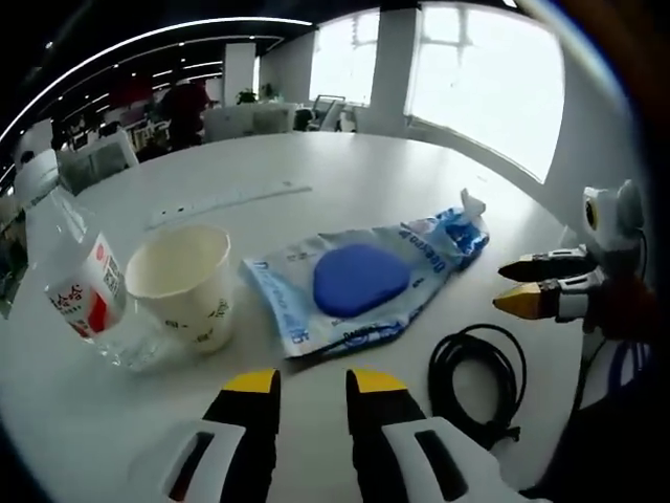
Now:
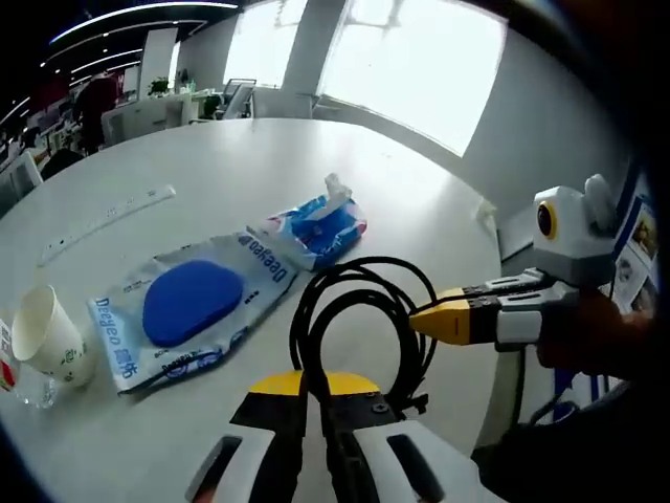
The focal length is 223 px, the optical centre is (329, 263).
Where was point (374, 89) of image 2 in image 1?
[458, 111]
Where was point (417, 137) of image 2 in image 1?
[501, 162]
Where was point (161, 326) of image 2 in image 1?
[338, 296]
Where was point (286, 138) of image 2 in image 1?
[400, 154]
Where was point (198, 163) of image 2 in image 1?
[327, 165]
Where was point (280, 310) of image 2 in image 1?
[440, 296]
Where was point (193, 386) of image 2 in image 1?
[366, 358]
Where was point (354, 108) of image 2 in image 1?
[440, 130]
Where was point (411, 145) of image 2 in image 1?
[496, 170]
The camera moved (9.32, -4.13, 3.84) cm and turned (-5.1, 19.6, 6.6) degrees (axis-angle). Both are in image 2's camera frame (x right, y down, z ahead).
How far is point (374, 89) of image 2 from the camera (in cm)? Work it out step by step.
Match in image 1: (458, 111)
Lens distortion: too large to triangulate
Depth ≈ 178.2 cm
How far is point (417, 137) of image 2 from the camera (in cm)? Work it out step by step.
Match in image 1: (501, 162)
Lens distortion: too large to triangulate
Depth ≈ 177.8 cm
